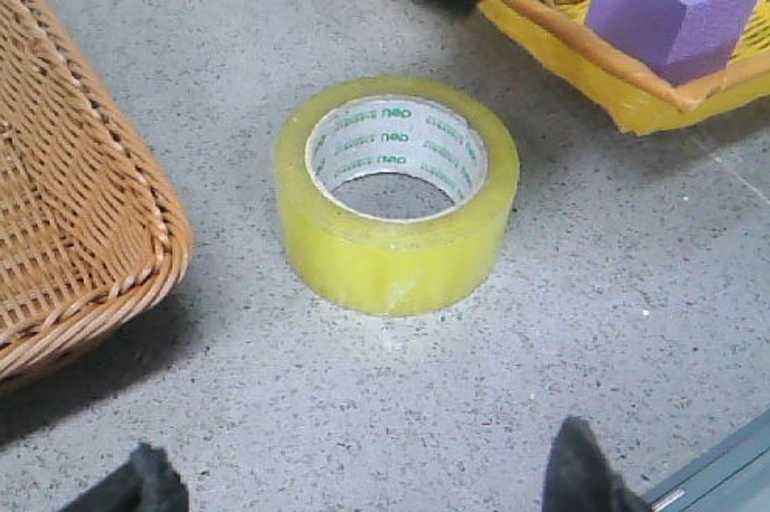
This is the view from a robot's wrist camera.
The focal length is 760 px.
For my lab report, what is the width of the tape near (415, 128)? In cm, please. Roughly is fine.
about 10 centimeters
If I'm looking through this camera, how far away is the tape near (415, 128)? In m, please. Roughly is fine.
about 0.38 meters
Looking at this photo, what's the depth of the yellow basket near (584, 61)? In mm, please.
about 374 millimeters
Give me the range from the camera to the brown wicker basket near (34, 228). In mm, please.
about 353 millimeters
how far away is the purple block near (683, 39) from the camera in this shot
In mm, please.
about 383 millimeters
